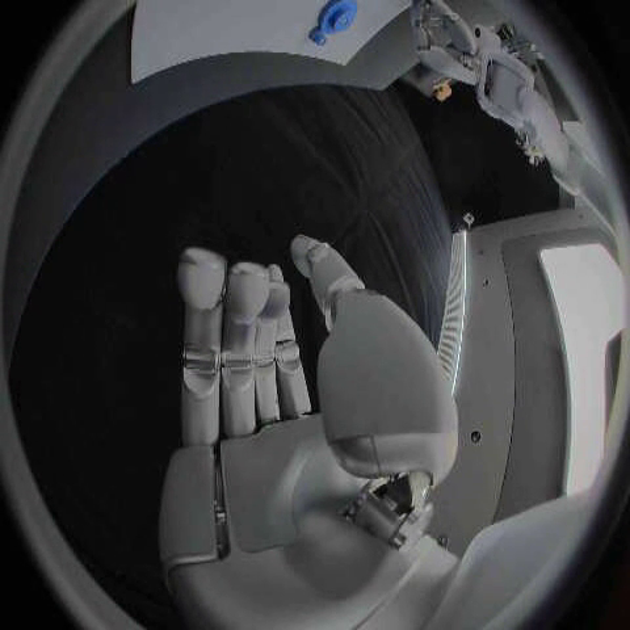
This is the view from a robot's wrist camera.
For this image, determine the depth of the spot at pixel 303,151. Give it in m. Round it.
0.70 metres
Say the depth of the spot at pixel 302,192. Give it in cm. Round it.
69 centimetres
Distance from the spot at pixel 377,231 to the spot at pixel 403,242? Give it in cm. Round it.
36 centimetres
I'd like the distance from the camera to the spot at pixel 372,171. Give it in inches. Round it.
41 inches
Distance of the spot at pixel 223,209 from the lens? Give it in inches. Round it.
19 inches
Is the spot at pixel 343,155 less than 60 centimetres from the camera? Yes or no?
no
